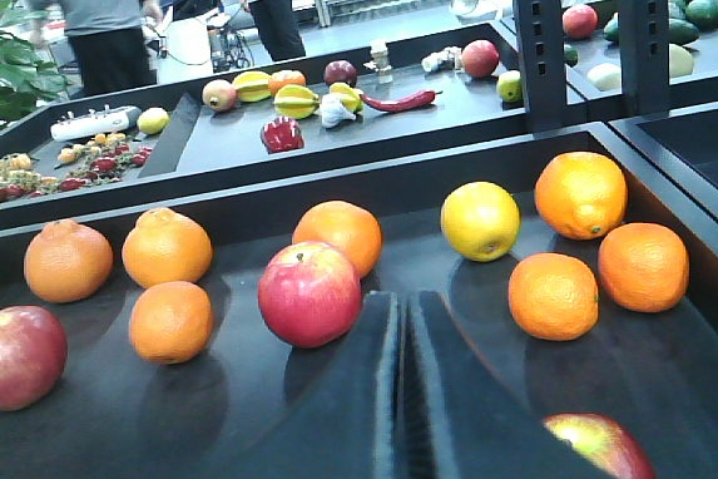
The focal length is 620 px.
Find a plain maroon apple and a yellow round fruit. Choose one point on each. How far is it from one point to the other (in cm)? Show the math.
Plain maroon apple: pixel (31, 332), depth: about 57.3 cm
Yellow round fruit: pixel (480, 215), depth: about 62.9 cm
Gap across the image: about 43.0 cm
Depth gap = 62.9 - 57.3 = 5.6 cm
Total distance = sqrt(gap across the image^2 + depth gap^2) = sqrt(43.0^2 + 5.6^2) = 43.4 cm
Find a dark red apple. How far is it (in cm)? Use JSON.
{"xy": [599, 439], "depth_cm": 33.6}
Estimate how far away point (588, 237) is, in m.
0.643
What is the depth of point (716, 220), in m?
0.542
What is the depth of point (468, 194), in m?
0.647
